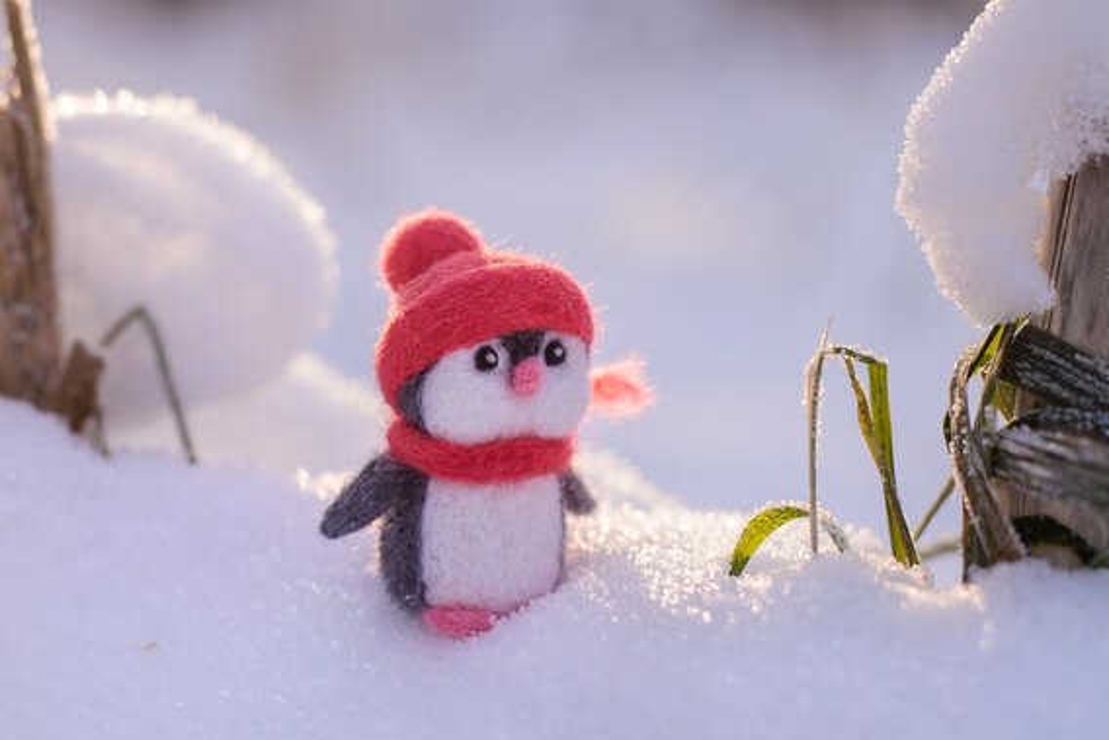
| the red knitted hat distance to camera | 352mm |
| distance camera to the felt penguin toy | 354mm |
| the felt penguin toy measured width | 50mm |
